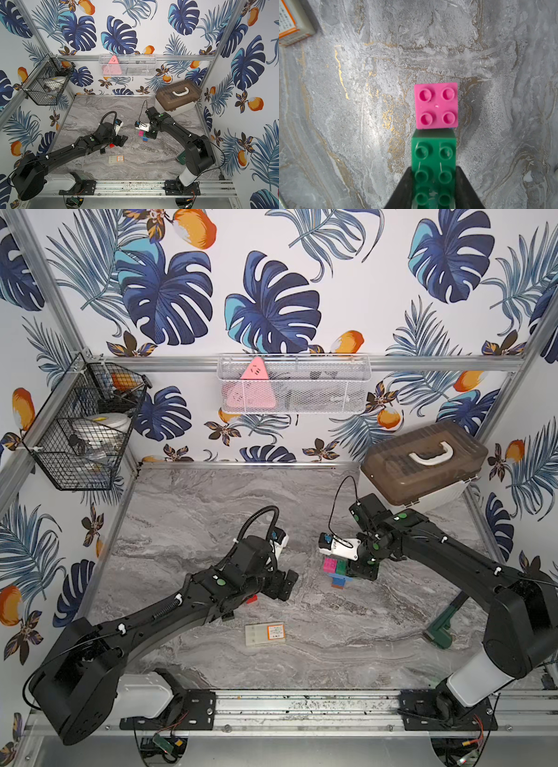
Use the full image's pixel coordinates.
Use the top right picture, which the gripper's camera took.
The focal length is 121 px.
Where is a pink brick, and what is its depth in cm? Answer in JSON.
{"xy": [436, 105], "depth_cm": 8.7}
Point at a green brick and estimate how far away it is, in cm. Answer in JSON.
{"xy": [434, 154], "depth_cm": 8.0}
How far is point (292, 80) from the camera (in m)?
0.164
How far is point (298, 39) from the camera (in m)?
0.152
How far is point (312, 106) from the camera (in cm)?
17.1
